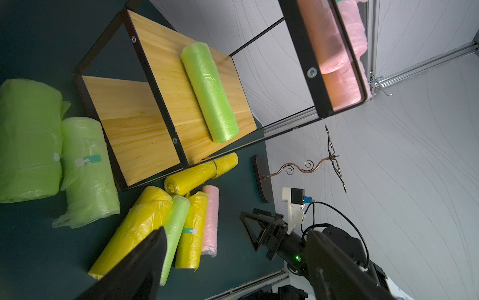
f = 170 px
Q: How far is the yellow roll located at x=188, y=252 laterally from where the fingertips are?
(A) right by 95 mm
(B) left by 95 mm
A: (B)
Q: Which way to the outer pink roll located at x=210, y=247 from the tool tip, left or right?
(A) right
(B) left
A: (B)
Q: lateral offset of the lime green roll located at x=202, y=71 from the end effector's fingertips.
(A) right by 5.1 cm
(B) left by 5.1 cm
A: (B)
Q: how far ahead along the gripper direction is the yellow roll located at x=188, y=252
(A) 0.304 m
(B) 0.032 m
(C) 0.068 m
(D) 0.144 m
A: (D)
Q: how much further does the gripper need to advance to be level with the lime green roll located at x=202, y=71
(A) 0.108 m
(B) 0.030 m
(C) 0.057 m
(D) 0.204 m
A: (D)
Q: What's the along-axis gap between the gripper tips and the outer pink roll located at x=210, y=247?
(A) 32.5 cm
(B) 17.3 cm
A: (B)
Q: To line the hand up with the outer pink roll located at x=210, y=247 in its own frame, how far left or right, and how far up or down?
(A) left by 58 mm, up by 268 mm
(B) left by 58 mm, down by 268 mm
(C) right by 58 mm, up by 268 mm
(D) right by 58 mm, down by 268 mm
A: (B)
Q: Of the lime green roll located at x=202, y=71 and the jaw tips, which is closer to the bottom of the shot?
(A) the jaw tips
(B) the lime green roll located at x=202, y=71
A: (A)
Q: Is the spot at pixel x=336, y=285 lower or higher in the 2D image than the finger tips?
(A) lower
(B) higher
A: (A)
